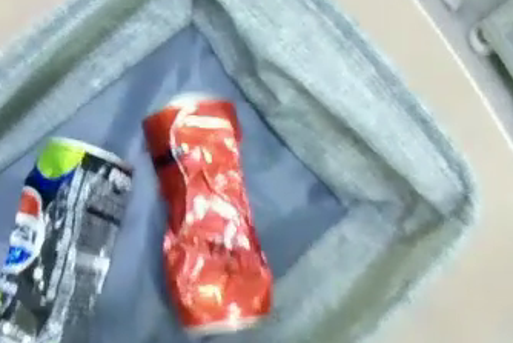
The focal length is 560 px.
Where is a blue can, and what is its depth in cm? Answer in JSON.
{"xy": [59, 248], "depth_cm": 26.8}
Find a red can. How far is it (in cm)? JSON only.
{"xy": [208, 234], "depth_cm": 28.9}
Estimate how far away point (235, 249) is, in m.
0.290
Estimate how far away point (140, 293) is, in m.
0.320
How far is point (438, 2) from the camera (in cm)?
136.3
